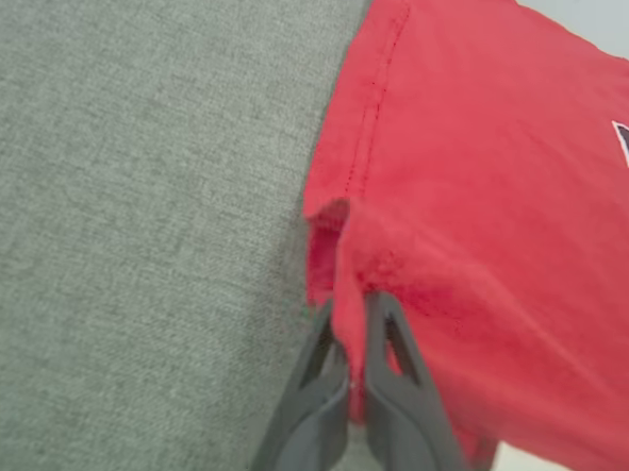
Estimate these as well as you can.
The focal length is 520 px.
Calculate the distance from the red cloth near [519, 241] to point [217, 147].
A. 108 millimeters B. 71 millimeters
A
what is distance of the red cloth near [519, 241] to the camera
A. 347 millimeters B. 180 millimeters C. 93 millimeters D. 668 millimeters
B
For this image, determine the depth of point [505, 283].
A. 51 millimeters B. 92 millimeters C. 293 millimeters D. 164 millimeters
D
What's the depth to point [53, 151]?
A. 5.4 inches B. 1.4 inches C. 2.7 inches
A
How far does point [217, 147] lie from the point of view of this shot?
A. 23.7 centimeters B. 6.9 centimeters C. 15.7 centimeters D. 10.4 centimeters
C
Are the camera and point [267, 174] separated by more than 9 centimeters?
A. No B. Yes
B
